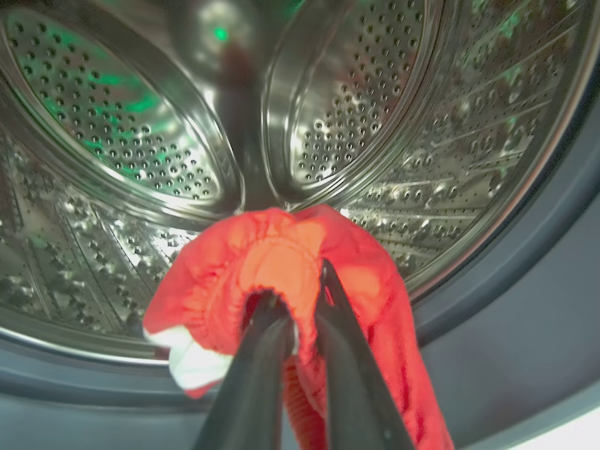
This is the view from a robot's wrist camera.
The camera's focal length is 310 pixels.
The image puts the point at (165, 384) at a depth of 195 mm.
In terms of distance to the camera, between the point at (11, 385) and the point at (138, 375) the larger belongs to the point at (138, 375).
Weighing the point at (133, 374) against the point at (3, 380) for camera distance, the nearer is the point at (3, 380).
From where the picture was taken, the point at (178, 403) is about 193 mm away.
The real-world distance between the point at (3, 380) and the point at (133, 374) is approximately 66 mm.
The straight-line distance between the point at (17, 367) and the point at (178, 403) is 94 mm.
